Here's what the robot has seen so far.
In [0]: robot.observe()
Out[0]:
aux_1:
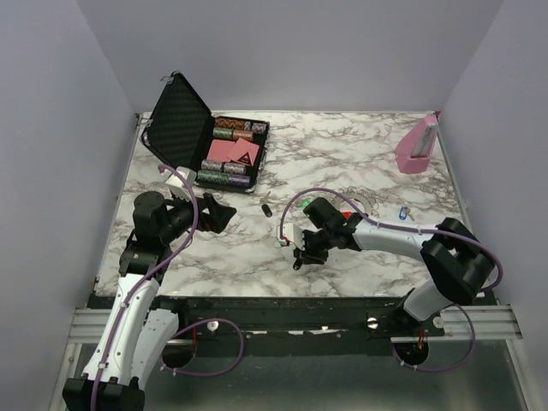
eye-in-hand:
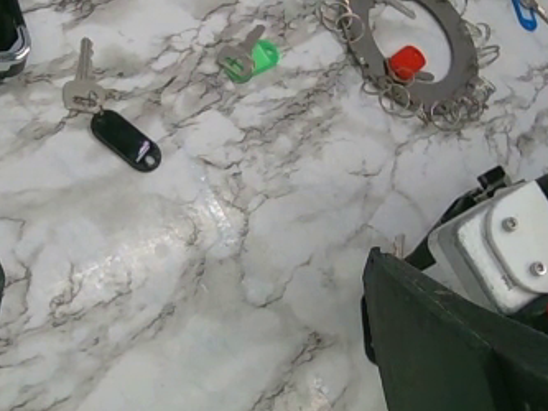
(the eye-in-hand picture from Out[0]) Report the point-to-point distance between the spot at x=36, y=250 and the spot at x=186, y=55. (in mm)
170
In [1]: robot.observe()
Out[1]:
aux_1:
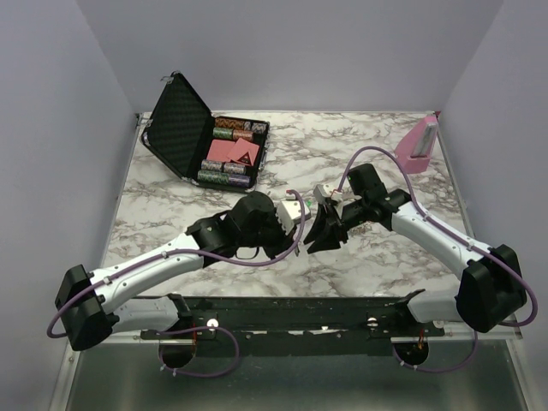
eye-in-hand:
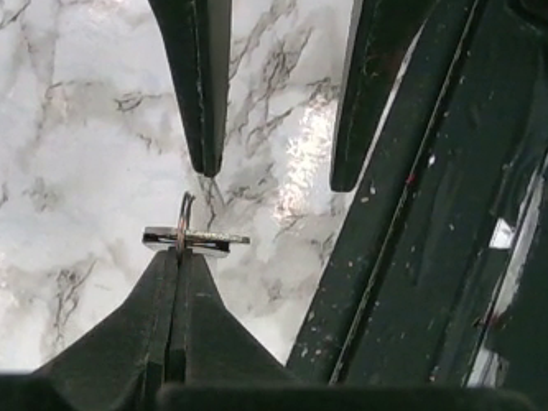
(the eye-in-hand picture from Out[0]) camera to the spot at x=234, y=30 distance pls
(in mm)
455
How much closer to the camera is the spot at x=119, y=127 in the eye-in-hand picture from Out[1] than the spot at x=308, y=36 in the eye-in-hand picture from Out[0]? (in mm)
180
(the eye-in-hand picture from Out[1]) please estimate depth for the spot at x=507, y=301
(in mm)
349
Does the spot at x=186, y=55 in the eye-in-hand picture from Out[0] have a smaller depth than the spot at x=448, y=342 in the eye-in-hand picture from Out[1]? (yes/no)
no
